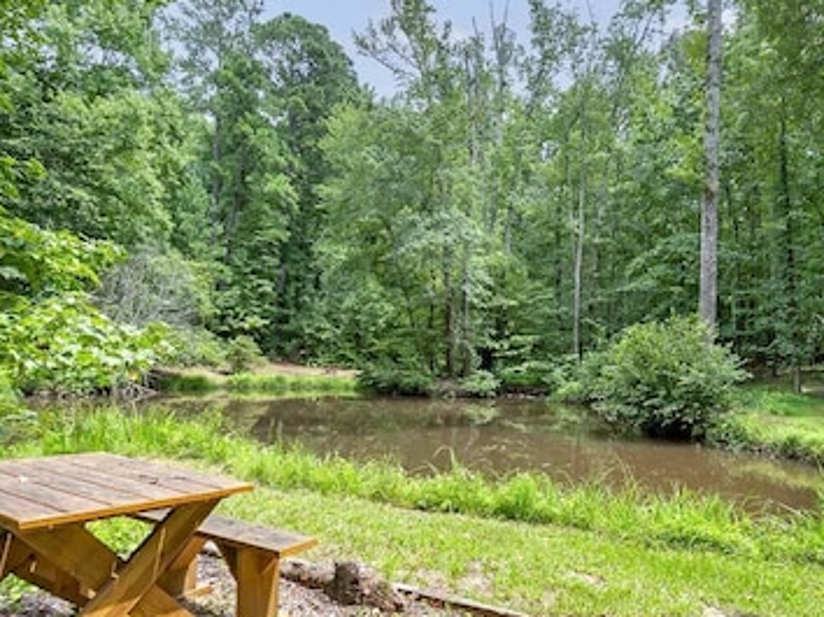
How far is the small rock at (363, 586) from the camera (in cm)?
256.2
